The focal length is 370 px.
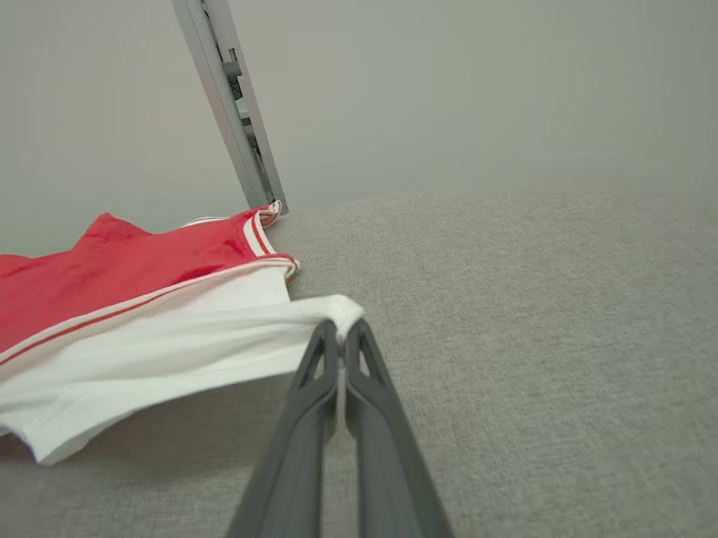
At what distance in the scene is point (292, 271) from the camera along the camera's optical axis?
251mm

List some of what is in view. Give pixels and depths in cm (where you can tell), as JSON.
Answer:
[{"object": "white sleeve", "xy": [158, 344]}, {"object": "metal post", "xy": [229, 98], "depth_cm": 57.9}]

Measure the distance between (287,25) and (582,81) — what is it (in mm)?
454

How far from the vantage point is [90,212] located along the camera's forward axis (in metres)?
0.621

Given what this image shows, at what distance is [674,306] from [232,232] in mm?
295

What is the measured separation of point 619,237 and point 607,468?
0.172m

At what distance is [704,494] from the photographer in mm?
121

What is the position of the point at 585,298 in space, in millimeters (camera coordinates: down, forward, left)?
(16, 206, -123)

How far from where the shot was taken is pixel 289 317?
114mm

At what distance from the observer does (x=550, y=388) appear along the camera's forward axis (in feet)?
0.529

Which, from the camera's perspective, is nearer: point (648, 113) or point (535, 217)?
point (535, 217)

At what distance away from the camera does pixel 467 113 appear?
2.020 ft

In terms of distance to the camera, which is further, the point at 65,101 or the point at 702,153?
the point at 702,153

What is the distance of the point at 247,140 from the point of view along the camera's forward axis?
624 mm

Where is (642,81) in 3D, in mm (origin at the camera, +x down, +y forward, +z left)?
(-293, 608, -443)

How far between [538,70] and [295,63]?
0.366 m

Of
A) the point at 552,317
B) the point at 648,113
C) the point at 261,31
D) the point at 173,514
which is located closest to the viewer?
the point at 173,514

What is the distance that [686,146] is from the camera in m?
0.670
